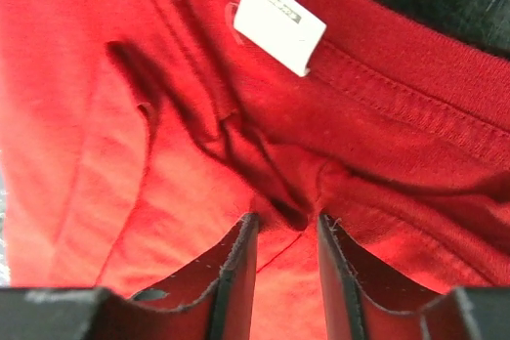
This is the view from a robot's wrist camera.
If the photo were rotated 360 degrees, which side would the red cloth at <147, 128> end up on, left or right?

left

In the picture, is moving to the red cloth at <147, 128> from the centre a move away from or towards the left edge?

towards

